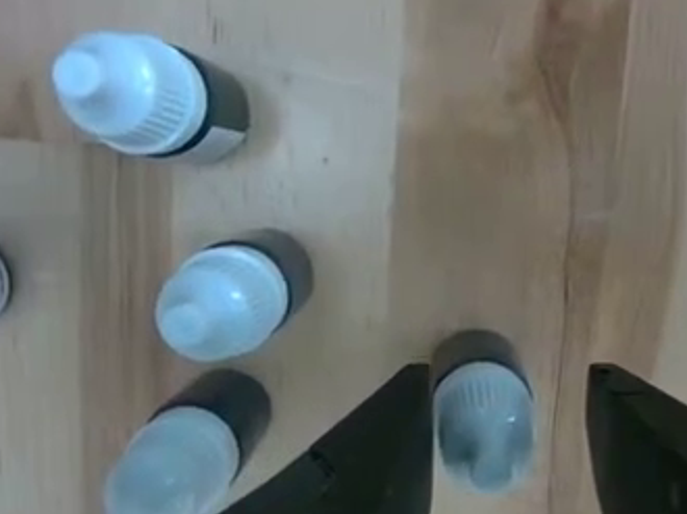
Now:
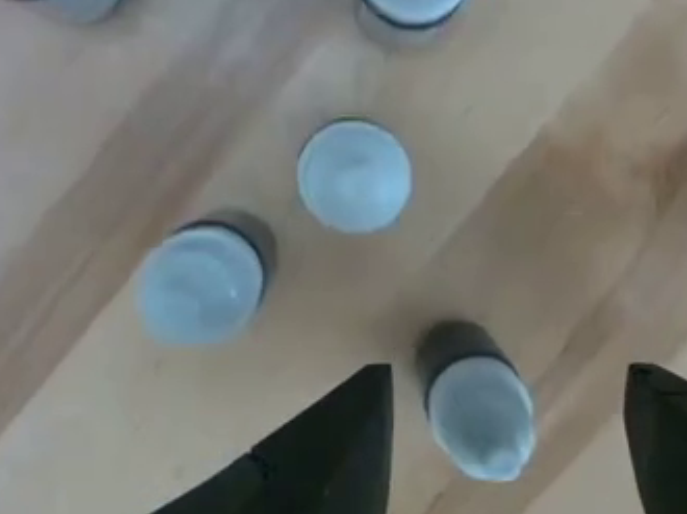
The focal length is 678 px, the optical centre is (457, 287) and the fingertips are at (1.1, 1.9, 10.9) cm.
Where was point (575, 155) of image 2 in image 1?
[442, 128]
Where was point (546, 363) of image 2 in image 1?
[557, 320]
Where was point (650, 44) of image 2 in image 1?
out of view
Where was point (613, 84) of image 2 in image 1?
[428, 40]
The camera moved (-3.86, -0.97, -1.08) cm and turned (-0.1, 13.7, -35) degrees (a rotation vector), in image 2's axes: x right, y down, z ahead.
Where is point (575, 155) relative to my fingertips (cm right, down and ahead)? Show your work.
Same point in image 1: (442, 128)
Lens distortion: small
Without the rotation = (442, 128) rotated by (0.1, -13.7, 35) degrees = (384, 96)
Shift in x = 384 - 575 = -191 px
Pixels from centre = 384 - 457 = -73 px
Depth = (focal length × move right - pixels from centre × move ahead) / shift = (678 × (-3.86) - (-73) × (-1.08)) / (-191) = (-2617.08 - 78.84) / (-191) = -2695.92 / (-191) = 14.1 cm
Right of the camera = (x - centre x) × depth / focal length = (575 - 457) × 14.1 / 678 = 2.5 cm
Down from the camera = (y - centre y) × depth / focal length = (155 - 287) × 14.1 / 678 = -2.7 cm
Offset = (right, down, depth) - fingertips = (2.5, -2.7, 14.1) - (1.1, 1.9, 10.9) = (1.4, -4.6, 3.2) cm
Would the fingertips close on that exact spot? no
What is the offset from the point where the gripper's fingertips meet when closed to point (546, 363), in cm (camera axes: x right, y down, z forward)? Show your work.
Same point in image 1: (557, 320)
Lens distortion: small
Without the rotation = (557, 320) rotated by (0.1, -13.7, 35) degrees = (367, 322)
Shift in x = 367 - 546 = -179 px
Pixels from centre = 367 - 457 = -90 px
Depth = (focal length × move right - pixels from centre × move ahead) / shift = (678 × (-3.86) - (-90) × (-1.08)) / (-179) = (-2617.08 - 97.2) / (-179) = -2714.28 / (-179) = 15.2 cm
Right of the camera = (x - centre x) × depth / focal length = (546 - 457) × 15.2 / 678 = 2.0 cm
Down from the camera = (y - centre y) × depth / focal length = (363 - 287) × 15.2 / 678 = 1.7 cm
Offset = (right, down, depth) - fingertips = (2.0, 1.7, 15.2) - (1.1, 1.9, 10.9) = (0.9, -0.2, 4.3) cm
Would the fingertips close on that exact spot? no
